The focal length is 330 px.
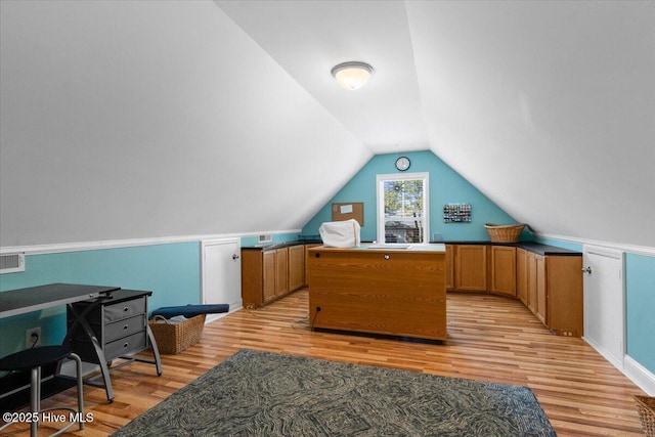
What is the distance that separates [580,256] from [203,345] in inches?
157

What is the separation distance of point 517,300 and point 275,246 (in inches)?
149

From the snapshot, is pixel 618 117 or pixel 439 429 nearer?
pixel 618 117

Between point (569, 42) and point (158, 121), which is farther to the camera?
point (158, 121)

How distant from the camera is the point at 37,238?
238cm

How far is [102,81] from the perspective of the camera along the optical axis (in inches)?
73.7

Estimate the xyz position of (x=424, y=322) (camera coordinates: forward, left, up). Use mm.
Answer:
(3264, -964, -1041)

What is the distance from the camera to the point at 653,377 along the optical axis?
222cm

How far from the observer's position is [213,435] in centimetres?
190

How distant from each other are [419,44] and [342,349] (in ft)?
8.81

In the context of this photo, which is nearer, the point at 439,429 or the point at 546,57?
the point at 546,57

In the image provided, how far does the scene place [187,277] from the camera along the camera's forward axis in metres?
3.86

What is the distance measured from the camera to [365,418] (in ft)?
6.76

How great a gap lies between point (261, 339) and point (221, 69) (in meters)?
2.58

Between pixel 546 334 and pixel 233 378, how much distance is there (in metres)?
3.19

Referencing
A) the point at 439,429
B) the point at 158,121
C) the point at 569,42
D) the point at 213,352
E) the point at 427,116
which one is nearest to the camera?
the point at 569,42

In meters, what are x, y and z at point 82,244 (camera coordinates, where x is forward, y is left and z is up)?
(2.72, 2.04, -0.21)

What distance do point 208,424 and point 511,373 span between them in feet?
7.44

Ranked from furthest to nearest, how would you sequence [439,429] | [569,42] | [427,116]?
[427,116], [439,429], [569,42]

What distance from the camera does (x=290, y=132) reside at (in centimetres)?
376

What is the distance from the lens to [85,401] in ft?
7.39

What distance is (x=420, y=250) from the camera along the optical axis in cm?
330

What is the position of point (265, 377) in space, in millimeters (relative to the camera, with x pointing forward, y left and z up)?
(2607, 493, -1264)
